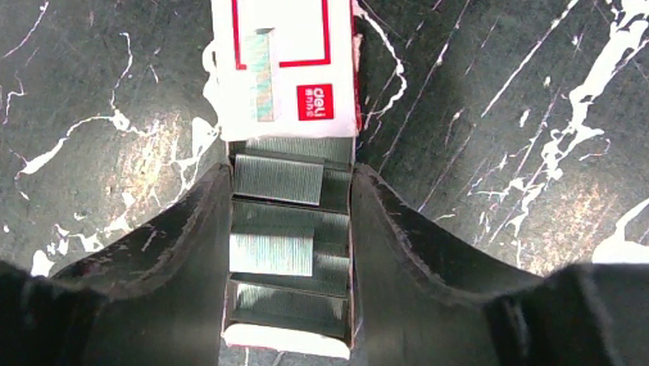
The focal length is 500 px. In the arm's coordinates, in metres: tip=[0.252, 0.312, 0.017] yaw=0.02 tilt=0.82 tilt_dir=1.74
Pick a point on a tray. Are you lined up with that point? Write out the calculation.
Tray: pixel (282, 339)
Where the gripper would land if it went straight down: (294, 181)
Offset right in the image ≈ -0.003 m
Offset up in the image ≈ -0.048 m
Image right, in the arm's axes = (cos(yaw), sin(yaw)) = (cos(0.02), sin(0.02)) = (1.000, 0.020)
Image up, in the arm's axes = (-sin(yaw), cos(yaw)) = (-0.020, 1.000)
Move = offset right × image right + offset up × image up = -0.003 × (1.000, 0.020) + (-0.048) × (-0.020, 1.000) = (-0.002, -0.048) m
New position = tip + move = (0.252, 0.312) + (-0.002, -0.048) = (0.250, 0.264) m
Distance to move = √((-0.002)² + (-0.048)²) = 0.048 m
Lined up (within 0.02 m)? 0.048 ≥ 0.02, so no
